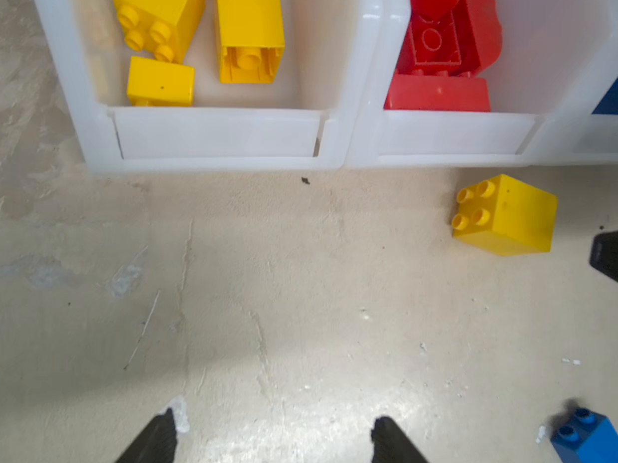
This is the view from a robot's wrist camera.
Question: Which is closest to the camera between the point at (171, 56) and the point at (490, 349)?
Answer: The point at (171, 56)

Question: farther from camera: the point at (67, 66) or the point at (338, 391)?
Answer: The point at (338, 391)

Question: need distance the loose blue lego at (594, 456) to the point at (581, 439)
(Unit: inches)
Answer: 0.4 inches

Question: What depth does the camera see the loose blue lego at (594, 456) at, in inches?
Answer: 8.1 inches

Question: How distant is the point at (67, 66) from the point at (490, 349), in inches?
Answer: 9.9 inches

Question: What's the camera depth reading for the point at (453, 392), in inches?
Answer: 8.0 inches

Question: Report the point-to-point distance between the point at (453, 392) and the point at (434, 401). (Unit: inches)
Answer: 0.5 inches

